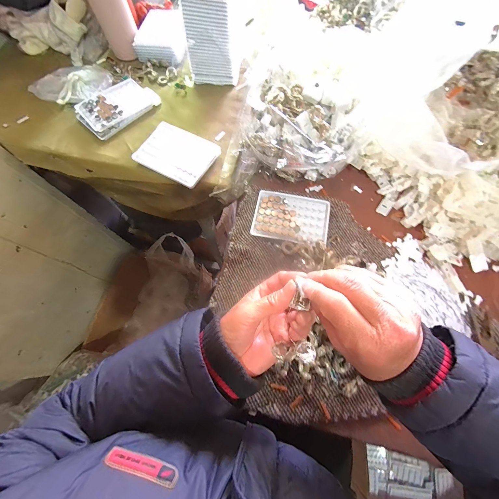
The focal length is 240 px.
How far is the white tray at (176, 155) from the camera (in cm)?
42.5
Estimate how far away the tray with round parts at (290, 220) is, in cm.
42.1
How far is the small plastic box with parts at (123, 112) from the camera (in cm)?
48.2
